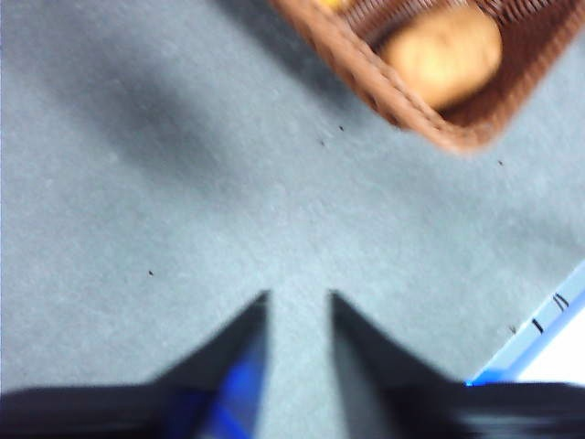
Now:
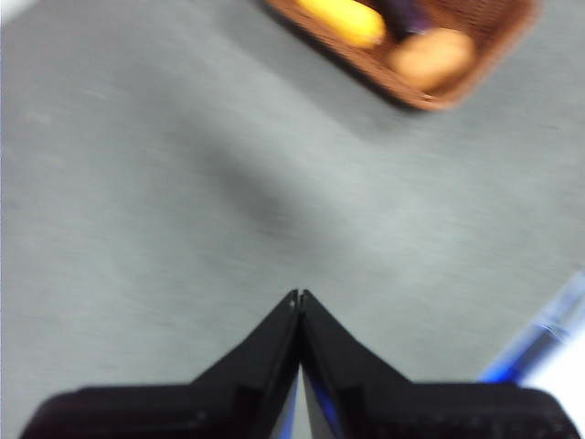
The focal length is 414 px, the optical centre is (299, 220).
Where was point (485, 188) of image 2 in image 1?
[420, 229]
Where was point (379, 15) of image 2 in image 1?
out of view
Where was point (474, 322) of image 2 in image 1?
hidden
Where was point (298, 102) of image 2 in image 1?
[201, 85]
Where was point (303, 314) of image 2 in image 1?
on the gripper
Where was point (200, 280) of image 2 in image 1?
[45, 335]
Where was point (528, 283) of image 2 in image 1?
[454, 345]
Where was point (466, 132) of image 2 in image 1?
[406, 155]
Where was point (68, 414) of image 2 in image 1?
on the gripper
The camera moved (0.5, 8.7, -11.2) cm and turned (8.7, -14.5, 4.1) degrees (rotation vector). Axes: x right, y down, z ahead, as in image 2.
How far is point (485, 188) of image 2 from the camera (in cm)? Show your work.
Same point in image 1: (420, 229)
Lens distortion: small
Without the rotation = (420, 229) rotated by (-8.7, 14.5, -4.1) degrees = (551, 284)
Disparity in y = 284 - 188 = 96 px
Pixels from centre = 284 - 220 = 64 px
Depth = (focal length * move down - pixels from centre * move ahead) / disparity = (414 * 8.7 - 64 * (-11.2)) / 96 = (3601.8 - (-716.8)) / 96 = 4318.6 / 96 = 45.0 cm
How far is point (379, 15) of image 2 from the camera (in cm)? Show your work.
Same point in image 1: out of view, so can't triangulate
Estimated depth: about 53.7 cm
